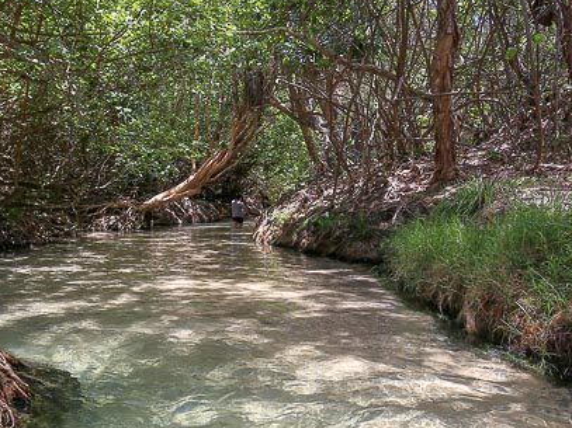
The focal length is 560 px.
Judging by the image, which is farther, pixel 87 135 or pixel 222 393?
pixel 87 135

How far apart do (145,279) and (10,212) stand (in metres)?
4.13

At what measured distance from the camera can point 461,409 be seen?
3623mm

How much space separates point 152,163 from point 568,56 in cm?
937

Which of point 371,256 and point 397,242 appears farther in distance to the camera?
point 371,256

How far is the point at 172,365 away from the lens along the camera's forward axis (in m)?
4.14

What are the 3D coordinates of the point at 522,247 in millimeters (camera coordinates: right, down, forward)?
(2057, 322, 5453)

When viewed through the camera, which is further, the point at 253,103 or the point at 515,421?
the point at 253,103

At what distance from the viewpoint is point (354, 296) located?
7068 millimetres

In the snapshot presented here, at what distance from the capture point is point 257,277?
864 centimetres

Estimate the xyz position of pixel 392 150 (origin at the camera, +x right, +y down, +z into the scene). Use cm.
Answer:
(207, -126, 1213)

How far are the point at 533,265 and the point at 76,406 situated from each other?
393 centimetres

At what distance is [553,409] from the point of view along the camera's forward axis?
146 inches

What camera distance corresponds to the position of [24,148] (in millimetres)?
10440

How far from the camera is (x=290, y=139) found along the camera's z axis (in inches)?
862

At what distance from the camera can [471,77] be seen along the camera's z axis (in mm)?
11335

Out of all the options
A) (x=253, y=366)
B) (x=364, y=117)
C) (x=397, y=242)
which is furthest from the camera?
(x=364, y=117)

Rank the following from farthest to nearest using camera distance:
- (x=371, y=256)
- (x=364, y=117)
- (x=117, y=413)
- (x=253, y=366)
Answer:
1. (x=364, y=117)
2. (x=371, y=256)
3. (x=253, y=366)
4. (x=117, y=413)

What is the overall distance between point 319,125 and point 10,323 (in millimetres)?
11737

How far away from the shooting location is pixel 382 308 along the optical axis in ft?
21.2

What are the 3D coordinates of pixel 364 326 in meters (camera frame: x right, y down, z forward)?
(0.72, 1.10, 5.58)

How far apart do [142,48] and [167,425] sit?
736 centimetres

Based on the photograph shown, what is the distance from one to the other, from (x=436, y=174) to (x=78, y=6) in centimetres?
620
